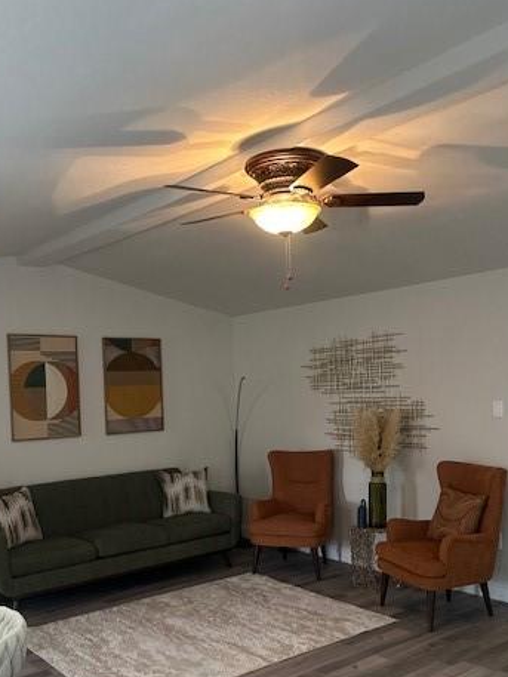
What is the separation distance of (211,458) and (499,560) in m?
2.88

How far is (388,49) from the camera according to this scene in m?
2.35

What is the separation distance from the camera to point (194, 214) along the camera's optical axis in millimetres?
4128

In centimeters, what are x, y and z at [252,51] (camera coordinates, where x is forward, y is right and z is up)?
(219, -1, 88)

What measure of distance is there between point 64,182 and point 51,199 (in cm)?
33

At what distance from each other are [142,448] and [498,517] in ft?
10.2

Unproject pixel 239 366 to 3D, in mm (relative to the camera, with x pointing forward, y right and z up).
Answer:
(6916, -150, -285)

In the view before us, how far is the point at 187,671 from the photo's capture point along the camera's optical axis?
3598 millimetres

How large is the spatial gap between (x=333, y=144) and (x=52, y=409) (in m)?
3.47

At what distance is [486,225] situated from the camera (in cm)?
419

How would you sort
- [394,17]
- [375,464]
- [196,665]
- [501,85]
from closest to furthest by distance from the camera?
[394,17] → [501,85] → [196,665] → [375,464]

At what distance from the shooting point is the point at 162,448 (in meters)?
6.30

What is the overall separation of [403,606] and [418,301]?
221 centimetres

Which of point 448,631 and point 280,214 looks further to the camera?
point 448,631

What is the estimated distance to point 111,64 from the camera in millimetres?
2105

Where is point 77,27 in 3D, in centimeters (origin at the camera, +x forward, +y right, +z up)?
(184, -46, 81)

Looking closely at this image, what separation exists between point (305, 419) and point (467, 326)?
1796mm

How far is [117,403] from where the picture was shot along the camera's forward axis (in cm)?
600

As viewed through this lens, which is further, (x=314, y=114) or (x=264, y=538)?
(x=264, y=538)

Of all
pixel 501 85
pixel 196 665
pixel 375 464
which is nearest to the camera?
pixel 501 85

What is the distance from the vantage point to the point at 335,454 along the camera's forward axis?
5929 millimetres

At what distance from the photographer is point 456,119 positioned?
295cm

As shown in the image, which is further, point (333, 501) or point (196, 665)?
point (333, 501)
